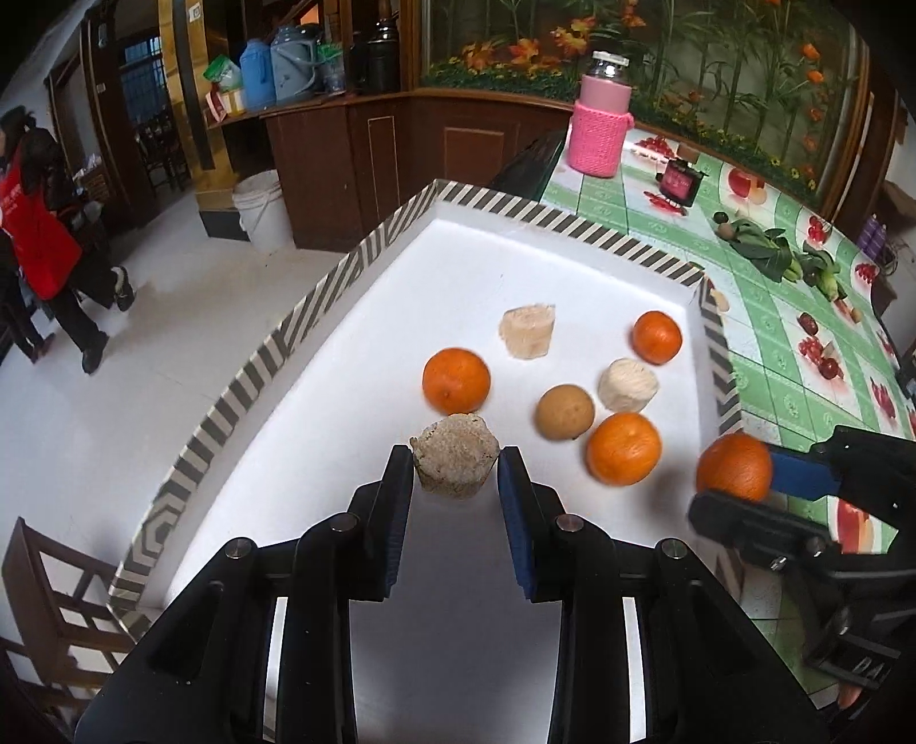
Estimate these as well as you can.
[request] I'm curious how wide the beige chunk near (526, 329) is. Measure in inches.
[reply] 1.1 inches.
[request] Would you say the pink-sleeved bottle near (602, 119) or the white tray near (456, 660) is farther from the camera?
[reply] The pink-sleeved bottle.
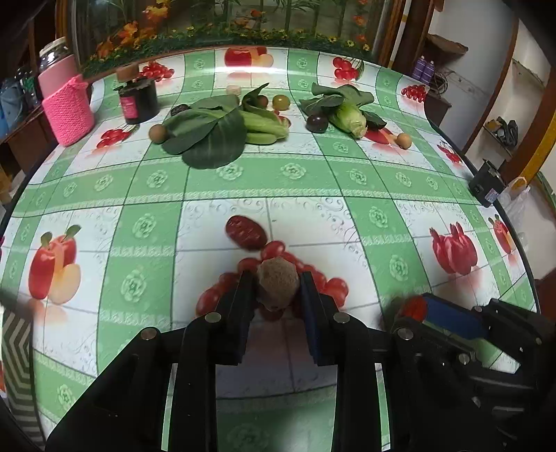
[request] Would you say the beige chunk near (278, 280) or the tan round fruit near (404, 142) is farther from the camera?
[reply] The tan round fruit.
